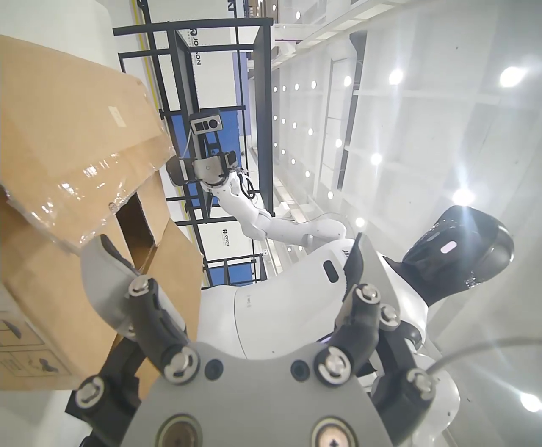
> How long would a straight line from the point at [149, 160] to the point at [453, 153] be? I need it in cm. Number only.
524.7
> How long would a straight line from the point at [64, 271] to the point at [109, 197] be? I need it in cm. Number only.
6.0
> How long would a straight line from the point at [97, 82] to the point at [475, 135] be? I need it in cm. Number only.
519.7
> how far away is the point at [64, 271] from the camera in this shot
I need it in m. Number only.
0.134
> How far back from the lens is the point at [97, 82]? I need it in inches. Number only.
7.0
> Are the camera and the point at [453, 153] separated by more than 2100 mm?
Yes.
